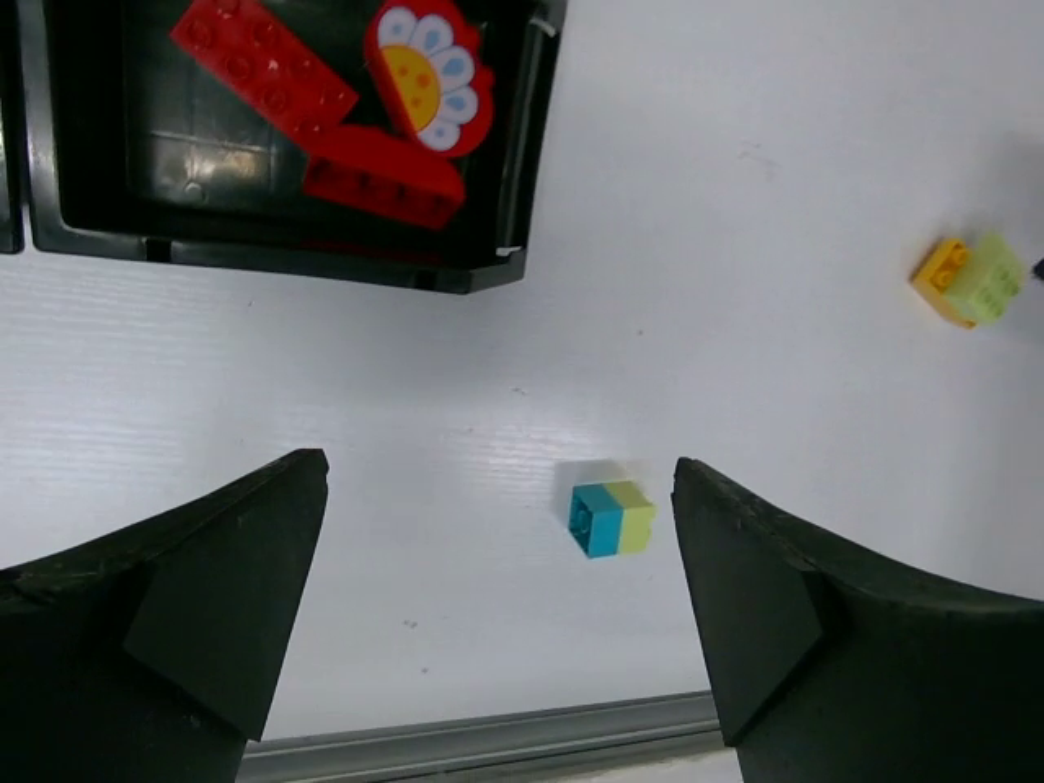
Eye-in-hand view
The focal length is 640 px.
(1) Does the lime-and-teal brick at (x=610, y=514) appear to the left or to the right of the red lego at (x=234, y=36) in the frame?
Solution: right
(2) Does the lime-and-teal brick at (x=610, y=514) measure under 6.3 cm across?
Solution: yes
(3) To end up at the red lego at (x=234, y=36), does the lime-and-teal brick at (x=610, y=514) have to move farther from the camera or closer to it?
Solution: closer
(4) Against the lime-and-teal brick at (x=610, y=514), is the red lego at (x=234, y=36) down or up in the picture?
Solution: up
